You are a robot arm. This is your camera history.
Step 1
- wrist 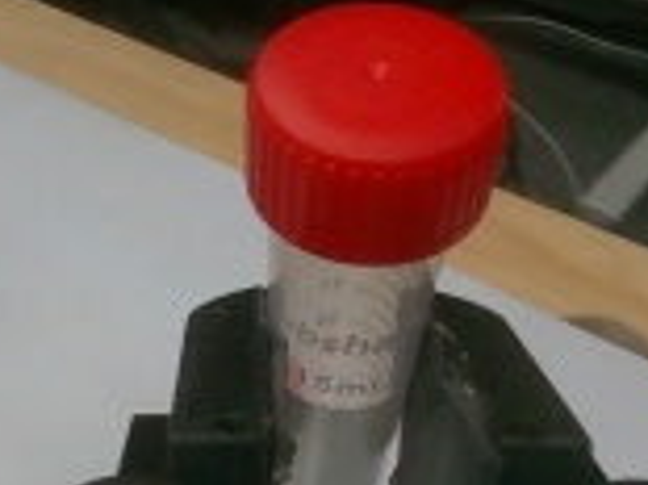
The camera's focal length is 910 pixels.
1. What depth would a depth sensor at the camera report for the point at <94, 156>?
457 mm
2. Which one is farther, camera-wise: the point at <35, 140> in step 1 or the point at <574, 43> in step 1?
the point at <574, 43> in step 1
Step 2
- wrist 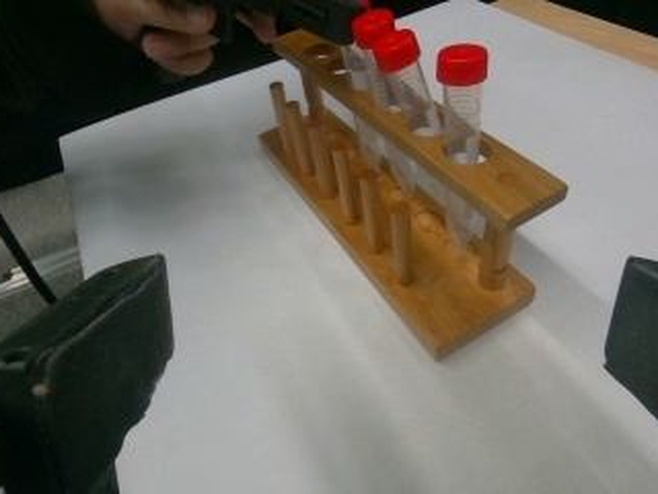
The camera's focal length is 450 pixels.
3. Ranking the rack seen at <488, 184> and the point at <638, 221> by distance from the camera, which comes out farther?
the point at <638, 221>
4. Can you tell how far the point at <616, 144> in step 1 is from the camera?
1658 mm
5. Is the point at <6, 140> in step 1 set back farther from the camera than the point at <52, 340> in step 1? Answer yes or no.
yes
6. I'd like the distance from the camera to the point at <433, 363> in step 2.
233 mm
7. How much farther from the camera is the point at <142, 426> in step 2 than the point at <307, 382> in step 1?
150 mm
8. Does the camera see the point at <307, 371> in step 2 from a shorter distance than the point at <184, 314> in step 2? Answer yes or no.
yes
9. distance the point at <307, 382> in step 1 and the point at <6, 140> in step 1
420 mm
